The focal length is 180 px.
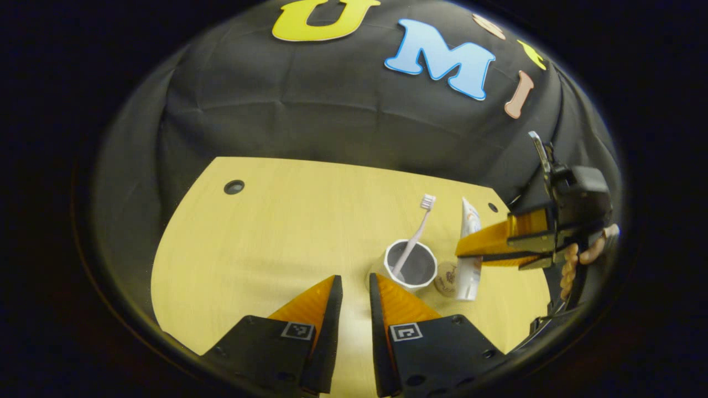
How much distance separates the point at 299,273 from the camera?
280 mm

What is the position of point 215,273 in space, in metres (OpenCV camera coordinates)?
(-0.257, 0.151, 0.228)

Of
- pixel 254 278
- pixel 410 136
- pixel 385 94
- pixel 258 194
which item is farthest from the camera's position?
pixel 410 136

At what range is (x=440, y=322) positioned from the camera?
6.0 centimetres

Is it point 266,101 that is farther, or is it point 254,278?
point 266,101

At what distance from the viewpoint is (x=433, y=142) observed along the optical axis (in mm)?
623

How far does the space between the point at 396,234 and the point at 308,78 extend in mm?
594

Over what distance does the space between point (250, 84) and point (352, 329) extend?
799 millimetres

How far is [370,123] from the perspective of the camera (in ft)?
1.846

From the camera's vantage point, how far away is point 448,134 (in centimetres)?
59.3

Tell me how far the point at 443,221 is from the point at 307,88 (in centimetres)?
63.5

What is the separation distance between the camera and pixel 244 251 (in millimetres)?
284

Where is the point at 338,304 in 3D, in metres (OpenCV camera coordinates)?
(-0.010, 0.076, 0.097)

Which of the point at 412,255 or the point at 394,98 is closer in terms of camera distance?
the point at 412,255

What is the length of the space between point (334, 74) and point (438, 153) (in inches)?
20.89

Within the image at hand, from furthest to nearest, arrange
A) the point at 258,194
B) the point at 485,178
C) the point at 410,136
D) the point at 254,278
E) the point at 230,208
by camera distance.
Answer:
the point at 485,178
the point at 410,136
the point at 258,194
the point at 230,208
the point at 254,278

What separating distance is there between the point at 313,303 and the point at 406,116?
65.6cm

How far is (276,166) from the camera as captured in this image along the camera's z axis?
1.711ft

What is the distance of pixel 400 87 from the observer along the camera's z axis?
468 mm

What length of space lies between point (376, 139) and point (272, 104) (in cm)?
40.5

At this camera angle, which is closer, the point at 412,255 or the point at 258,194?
the point at 412,255

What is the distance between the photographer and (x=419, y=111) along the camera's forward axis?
0.530 m

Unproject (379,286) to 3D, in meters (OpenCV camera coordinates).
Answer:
(0.020, 0.072, 0.119)
